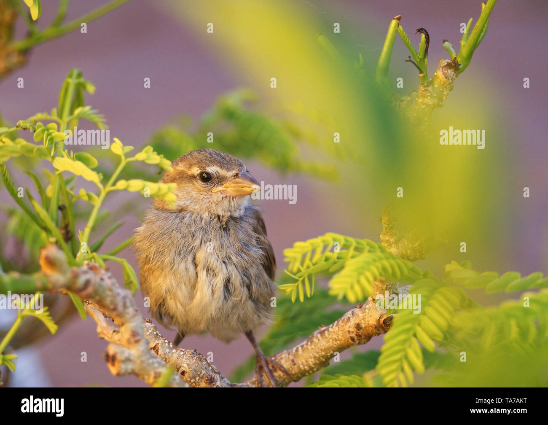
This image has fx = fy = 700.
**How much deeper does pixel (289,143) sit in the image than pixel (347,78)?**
about 21.6 centimeters

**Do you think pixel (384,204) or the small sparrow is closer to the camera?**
pixel (384,204)

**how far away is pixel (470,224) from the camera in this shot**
about 11.8 centimeters

